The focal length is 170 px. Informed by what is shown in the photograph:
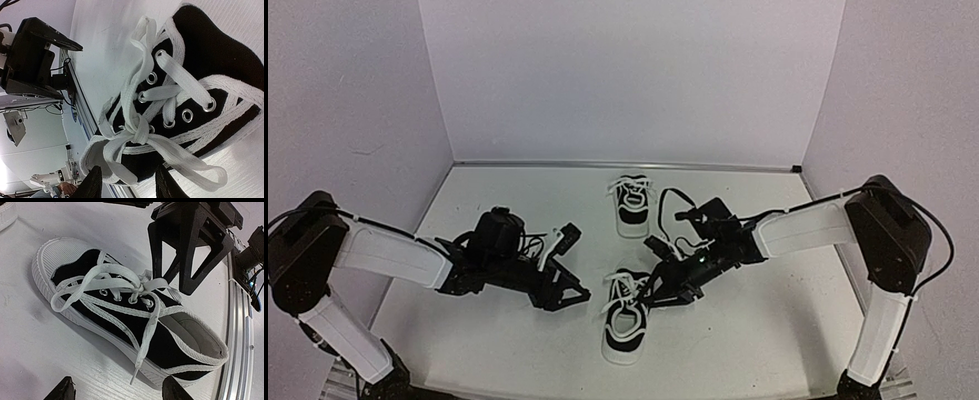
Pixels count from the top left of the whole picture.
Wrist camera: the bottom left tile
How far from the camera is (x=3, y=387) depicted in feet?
0.396

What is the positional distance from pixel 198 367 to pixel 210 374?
132 millimetres

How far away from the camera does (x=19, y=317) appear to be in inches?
6.27

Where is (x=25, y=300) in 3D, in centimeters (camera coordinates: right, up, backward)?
(-12.0, 0.0, -17.0)

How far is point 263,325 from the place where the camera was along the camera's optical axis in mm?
395

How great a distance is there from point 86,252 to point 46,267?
0.170 ft

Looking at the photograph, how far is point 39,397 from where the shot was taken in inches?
5.28

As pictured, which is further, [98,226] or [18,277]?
[98,226]

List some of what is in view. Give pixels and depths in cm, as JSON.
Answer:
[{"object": "rail", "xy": [236, 345], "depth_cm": 29.0}]

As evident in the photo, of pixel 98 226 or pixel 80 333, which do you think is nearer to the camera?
pixel 80 333

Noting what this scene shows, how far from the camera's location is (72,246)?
183mm

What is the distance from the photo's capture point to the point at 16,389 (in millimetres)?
126

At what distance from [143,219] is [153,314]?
280 millimetres

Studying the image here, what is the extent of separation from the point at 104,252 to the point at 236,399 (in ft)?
1.045

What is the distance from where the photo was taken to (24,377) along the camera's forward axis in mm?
136

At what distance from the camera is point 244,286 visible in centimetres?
40.8

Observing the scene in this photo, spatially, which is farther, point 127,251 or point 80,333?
point 127,251

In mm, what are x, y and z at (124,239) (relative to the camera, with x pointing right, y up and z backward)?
(-13, 109, -289)
